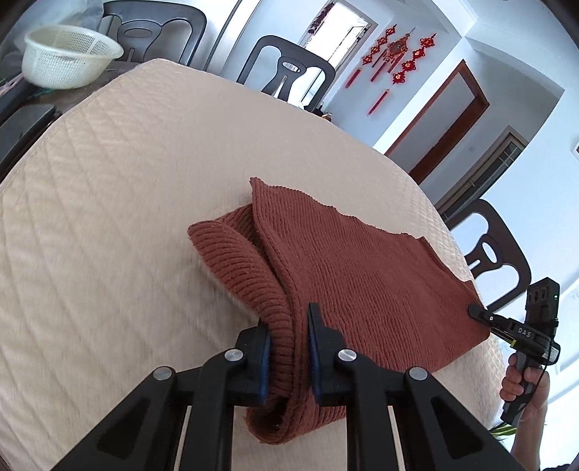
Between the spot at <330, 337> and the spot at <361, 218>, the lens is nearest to the spot at <330, 337>.
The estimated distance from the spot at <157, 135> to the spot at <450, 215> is 3.52 meters.
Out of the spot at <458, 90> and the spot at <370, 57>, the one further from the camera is the spot at <370, 57>.
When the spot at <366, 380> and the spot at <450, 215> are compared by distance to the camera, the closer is the spot at <366, 380>.
